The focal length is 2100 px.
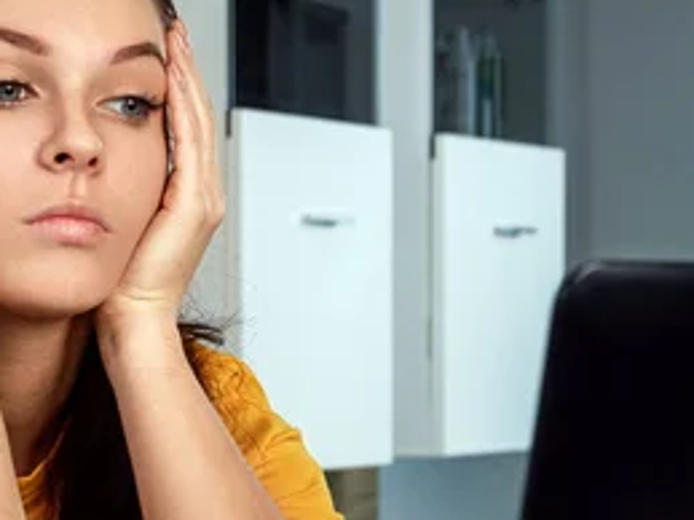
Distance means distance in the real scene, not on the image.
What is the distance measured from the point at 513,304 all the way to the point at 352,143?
0.58 metres

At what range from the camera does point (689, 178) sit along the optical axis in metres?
4.22

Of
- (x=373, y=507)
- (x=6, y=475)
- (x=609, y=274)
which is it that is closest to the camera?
(x=609, y=274)

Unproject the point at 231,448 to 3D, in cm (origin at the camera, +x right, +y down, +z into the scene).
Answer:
(-7, 12, 128)

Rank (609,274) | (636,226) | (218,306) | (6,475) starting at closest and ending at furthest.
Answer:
(609,274) < (6,475) < (218,306) < (636,226)

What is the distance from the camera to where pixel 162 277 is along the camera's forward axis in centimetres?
135

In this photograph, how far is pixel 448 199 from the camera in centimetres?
336

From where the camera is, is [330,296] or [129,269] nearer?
[129,269]

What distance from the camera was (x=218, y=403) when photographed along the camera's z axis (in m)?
1.49

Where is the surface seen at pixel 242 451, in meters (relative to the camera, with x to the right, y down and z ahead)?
(-0.07, 0.13, 1.43)

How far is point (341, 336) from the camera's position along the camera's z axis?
10.1 ft

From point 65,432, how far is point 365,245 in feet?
5.58

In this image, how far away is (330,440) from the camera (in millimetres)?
3059

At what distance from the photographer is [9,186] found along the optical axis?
1.28 m

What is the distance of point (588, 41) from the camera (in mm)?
4273

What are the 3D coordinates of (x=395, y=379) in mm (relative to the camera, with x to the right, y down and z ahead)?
(78, 193, 3392)

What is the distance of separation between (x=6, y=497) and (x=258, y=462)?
320 mm

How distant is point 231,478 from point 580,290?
0.75 m

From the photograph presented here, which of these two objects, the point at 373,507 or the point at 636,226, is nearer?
the point at 373,507

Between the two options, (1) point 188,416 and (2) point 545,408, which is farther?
(1) point 188,416

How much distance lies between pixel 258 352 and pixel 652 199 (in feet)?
5.13

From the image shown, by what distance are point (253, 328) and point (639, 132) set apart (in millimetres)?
1604

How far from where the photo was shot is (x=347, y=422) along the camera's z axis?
10.2 ft
